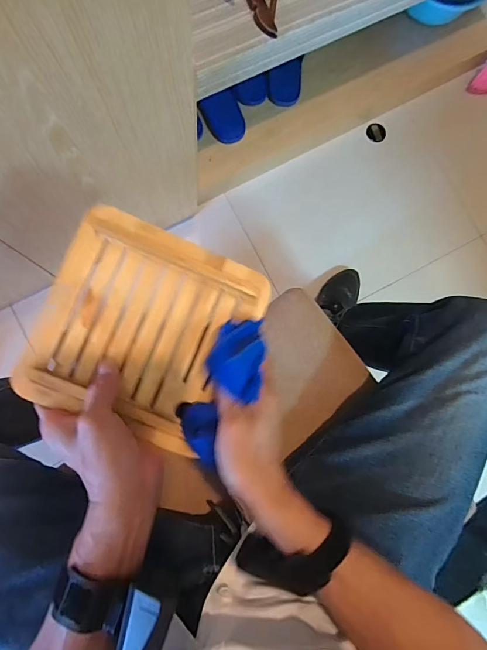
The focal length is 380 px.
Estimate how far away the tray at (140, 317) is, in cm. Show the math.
Edge pixels: (139, 218), (54, 409)
Physical size ≈ 19.3 cm
Apparent size = sqrt((139 - 54)^2 + (409 - 218)^2) = 209 px
Distance = focal length * physical size / apparent size = 380 * 19.3 / 209 = 35.1 cm
